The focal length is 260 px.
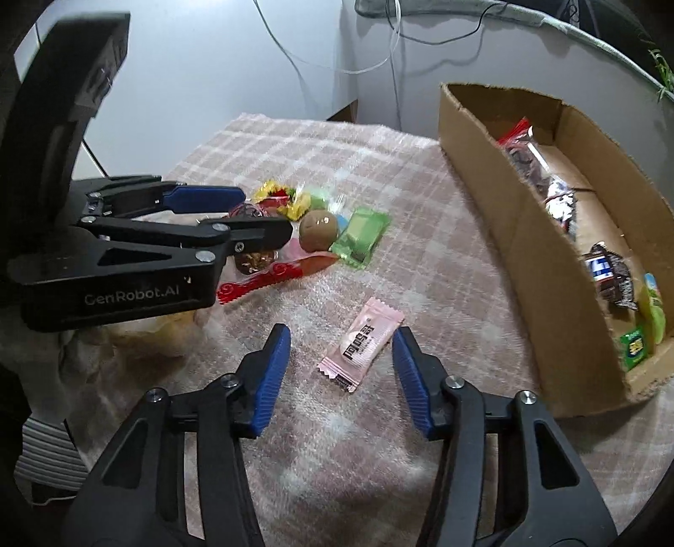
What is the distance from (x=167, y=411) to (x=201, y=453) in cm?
2.3

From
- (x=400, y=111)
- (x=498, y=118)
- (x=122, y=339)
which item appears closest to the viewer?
(x=122, y=339)

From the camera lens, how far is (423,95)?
514mm

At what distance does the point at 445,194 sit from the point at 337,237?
3.57 inches

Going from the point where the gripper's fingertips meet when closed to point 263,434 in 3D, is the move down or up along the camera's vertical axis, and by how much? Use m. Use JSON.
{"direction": "down", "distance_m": 0.047}

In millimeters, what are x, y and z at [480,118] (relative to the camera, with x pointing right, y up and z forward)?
(137, 144, 195)

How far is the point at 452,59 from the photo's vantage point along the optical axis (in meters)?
0.40

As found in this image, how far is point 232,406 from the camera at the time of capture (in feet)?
0.22

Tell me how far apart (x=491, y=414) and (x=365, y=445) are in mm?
62

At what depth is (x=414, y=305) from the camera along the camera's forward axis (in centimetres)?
13.6

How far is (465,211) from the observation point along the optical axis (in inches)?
6.56

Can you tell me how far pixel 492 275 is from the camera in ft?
0.45

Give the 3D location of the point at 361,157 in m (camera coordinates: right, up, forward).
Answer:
(0.020, 0.096, 0.218)

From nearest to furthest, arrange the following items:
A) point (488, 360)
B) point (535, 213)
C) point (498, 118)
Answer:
1. point (535, 213)
2. point (488, 360)
3. point (498, 118)

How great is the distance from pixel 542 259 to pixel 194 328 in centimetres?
19.8

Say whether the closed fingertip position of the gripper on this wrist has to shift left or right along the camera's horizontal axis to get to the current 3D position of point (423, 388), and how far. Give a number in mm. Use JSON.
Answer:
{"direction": "right", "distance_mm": 27}

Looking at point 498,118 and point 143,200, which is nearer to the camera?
point 143,200

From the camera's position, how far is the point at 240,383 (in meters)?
0.07

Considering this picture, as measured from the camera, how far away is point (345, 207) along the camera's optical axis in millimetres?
184

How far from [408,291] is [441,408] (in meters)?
0.08

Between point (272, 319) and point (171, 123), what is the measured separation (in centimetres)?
33.6

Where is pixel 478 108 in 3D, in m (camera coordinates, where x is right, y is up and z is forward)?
(0.133, 0.150, 0.187)

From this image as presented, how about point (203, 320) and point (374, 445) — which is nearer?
point (374, 445)

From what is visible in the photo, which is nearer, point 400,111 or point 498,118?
point 498,118

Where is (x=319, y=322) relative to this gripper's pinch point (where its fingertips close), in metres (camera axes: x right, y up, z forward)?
(-0.012, 0.006, 0.010)

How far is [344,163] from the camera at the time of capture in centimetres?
21.5

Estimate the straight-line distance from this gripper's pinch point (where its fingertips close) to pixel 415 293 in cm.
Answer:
4.8
